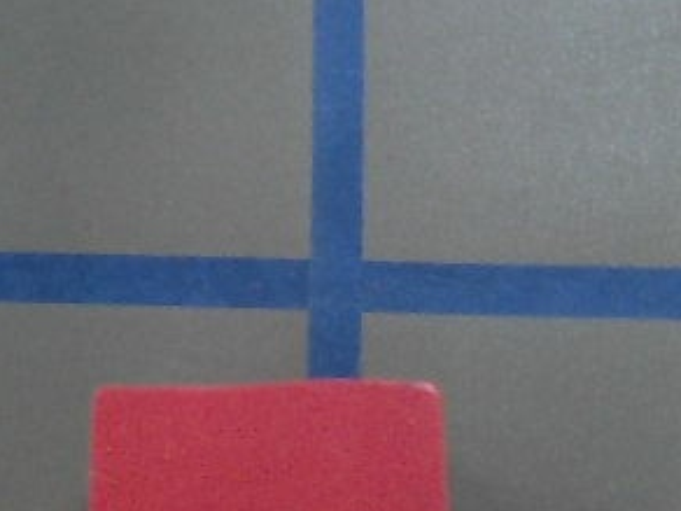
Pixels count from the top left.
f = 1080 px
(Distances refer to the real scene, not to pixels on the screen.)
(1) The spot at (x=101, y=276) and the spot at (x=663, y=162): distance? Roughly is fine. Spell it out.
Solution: Eleven centimetres
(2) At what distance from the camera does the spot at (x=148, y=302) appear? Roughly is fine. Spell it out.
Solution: Twenty-one centimetres
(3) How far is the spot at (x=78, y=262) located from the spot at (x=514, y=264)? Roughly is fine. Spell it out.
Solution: Eight centimetres
